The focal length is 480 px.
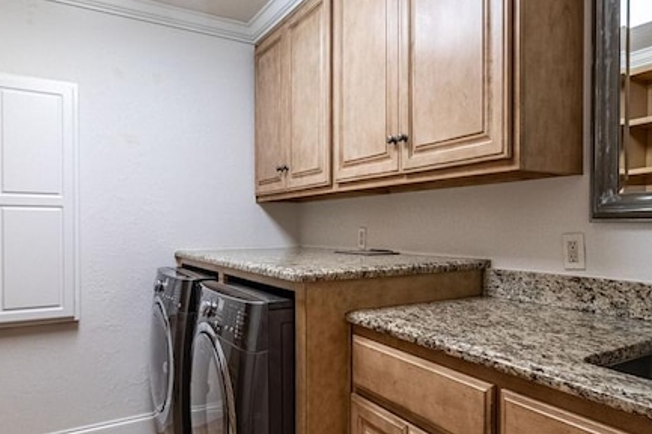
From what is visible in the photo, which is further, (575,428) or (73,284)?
(73,284)

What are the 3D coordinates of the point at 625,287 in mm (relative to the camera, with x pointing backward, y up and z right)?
(-1248, -196, 836)

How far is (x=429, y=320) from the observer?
1262 millimetres

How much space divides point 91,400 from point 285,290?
5.22 feet

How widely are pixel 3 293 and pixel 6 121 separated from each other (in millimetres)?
785

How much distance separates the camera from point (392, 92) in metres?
1.68

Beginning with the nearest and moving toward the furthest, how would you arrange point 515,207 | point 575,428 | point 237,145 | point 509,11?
1. point 575,428
2. point 509,11
3. point 515,207
4. point 237,145

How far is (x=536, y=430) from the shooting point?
0.85 meters

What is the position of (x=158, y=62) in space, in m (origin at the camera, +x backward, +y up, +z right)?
(-2.78, 0.85, -0.90)

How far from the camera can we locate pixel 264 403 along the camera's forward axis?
1.43 m

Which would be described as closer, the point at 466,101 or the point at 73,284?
the point at 466,101

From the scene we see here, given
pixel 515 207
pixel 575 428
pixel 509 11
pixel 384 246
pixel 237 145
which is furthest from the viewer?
pixel 237 145

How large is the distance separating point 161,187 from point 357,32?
146 centimetres

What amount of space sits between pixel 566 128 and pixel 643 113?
20cm

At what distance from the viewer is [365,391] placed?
137cm

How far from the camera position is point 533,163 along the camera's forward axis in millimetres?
1266

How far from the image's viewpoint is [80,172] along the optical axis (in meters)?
2.57

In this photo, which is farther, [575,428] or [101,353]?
[101,353]

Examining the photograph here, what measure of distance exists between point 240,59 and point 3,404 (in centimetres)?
216

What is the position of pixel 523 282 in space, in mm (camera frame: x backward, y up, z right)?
(-1540, -220, 664)

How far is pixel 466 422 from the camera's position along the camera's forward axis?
39.2 inches

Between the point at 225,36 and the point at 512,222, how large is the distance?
211cm

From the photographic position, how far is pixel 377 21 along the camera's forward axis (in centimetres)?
177
